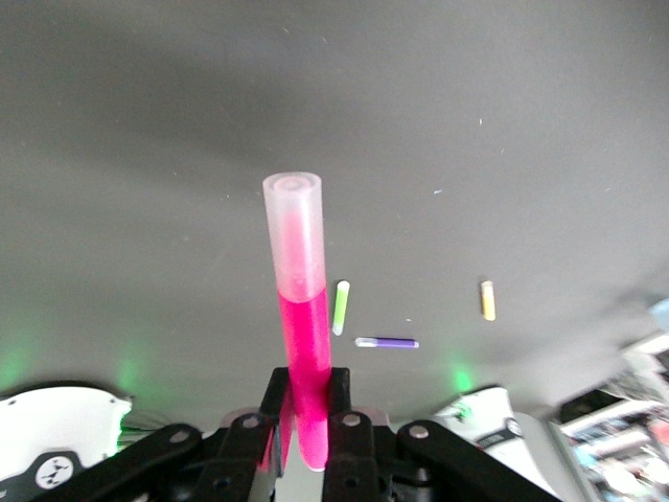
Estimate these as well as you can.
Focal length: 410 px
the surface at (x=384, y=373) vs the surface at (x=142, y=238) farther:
the surface at (x=384, y=373)
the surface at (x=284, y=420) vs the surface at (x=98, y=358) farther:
the surface at (x=98, y=358)
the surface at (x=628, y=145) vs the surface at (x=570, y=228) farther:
the surface at (x=570, y=228)
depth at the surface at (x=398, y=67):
12.4 inches
